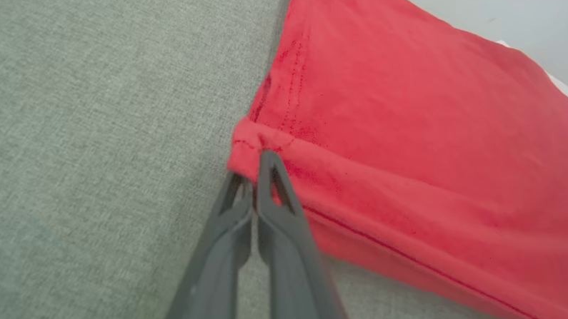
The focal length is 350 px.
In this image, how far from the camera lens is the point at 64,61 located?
5.59 inches

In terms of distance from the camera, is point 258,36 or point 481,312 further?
point 258,36

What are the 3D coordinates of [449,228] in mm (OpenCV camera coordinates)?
(79, 33, 171)

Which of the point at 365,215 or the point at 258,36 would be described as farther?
the point at 258,36

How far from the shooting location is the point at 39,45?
0.462 ft

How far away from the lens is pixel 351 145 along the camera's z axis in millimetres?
187

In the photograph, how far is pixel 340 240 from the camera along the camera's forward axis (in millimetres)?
150

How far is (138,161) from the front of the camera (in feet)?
0.438

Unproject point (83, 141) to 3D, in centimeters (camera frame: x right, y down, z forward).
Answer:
(-7.8, -0.7, 12.8)

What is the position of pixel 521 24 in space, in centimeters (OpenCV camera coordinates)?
(38.2, -21.7, 56.9)

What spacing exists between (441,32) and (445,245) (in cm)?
24.3

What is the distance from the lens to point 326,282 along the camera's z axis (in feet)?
0.222

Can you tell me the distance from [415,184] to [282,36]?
116 mm

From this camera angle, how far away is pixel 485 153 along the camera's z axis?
233 mm

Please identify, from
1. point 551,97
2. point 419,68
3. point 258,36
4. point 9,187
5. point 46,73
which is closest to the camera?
point 9,187

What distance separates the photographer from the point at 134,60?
15.7 cm

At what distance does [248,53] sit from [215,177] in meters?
0.084

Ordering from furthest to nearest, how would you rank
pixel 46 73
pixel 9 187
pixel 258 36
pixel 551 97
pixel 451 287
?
1. pixel 551 97
2. pixel 258 36
3. pixel 451 287
4. pixel 46 73
5. pixel 9 187

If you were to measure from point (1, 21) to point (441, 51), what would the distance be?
0.306 m

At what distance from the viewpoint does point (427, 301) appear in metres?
0.159

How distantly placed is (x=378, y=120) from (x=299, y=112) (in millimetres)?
52

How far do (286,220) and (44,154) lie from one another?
9.9cm

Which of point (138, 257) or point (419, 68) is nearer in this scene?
point (138, 257)
